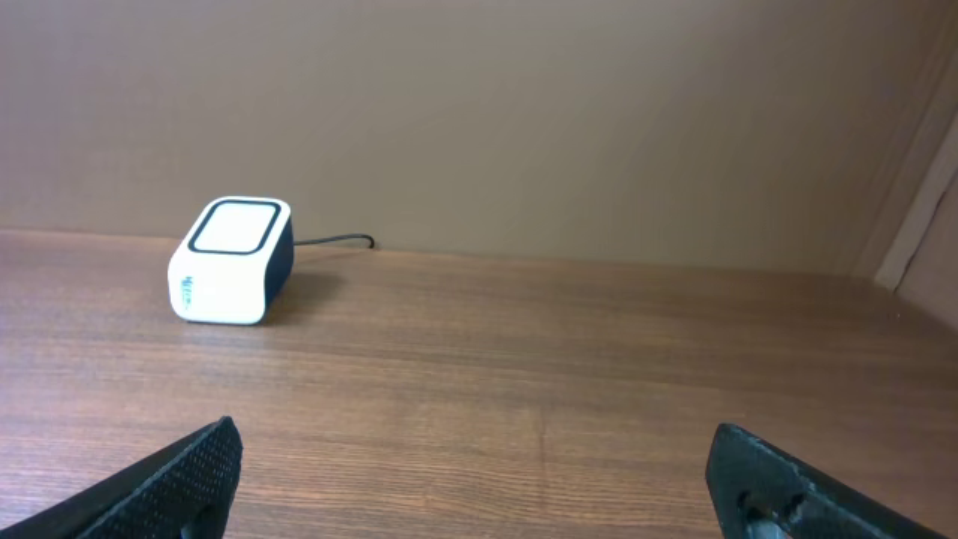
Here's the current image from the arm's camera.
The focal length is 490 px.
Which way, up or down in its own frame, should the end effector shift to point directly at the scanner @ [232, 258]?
down
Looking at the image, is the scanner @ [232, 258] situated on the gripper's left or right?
left
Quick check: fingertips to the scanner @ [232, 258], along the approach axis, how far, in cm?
roughly 34 centimetres
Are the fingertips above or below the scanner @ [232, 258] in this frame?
below
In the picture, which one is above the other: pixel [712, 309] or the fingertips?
pixel [712, 309]
